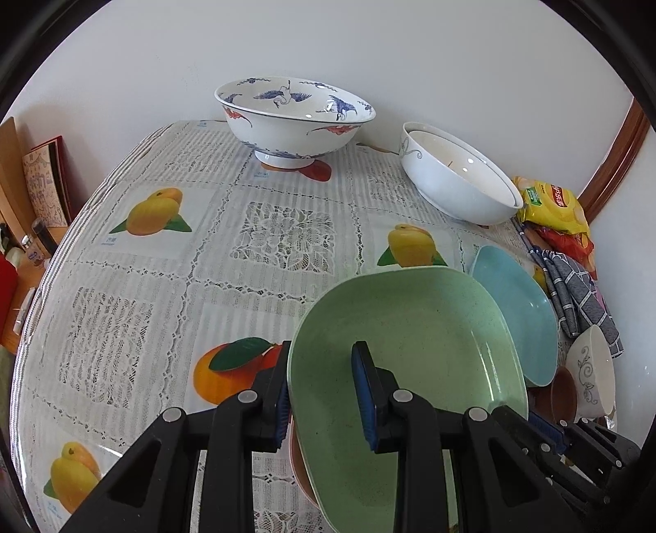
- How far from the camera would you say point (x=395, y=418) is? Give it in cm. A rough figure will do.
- Its depth is about 7 centimetres.
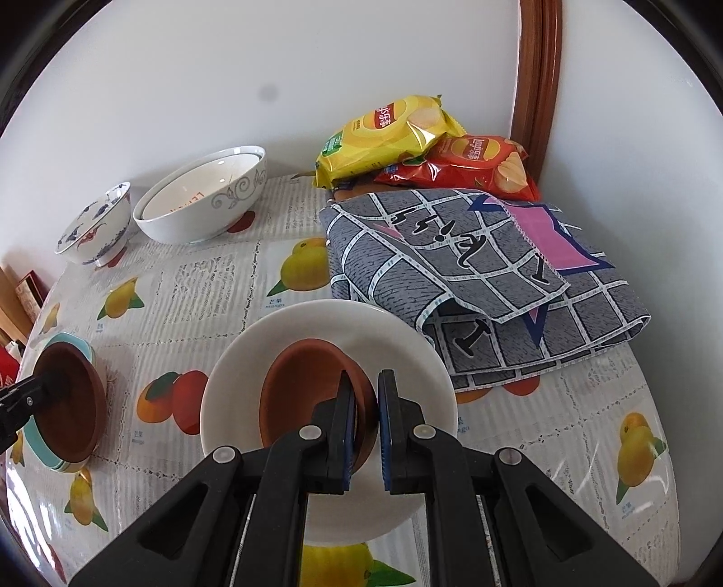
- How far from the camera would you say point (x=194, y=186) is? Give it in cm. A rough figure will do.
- Its depth is about 34 centimetres.
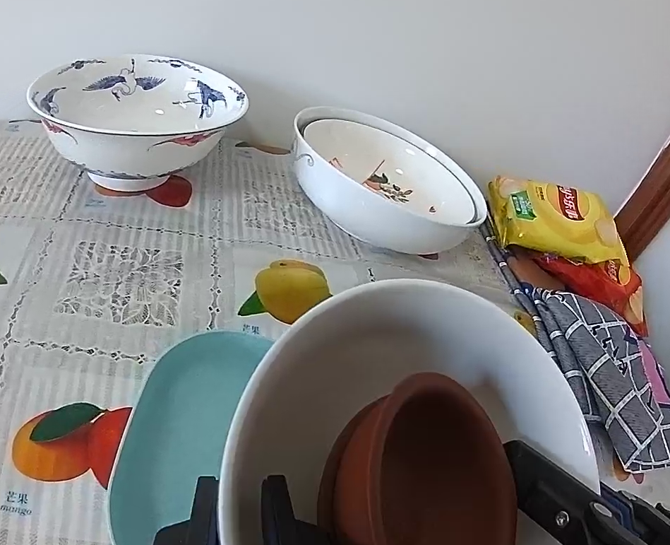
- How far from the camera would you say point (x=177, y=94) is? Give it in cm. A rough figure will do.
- Its depth is about 38 centimetres.
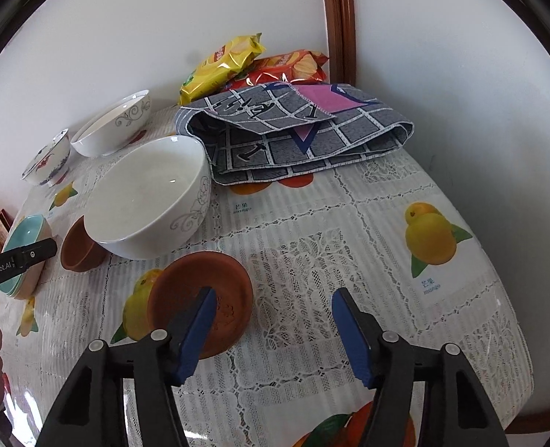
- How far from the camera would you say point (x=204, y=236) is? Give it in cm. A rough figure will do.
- Its depth is about 19 centimetres.
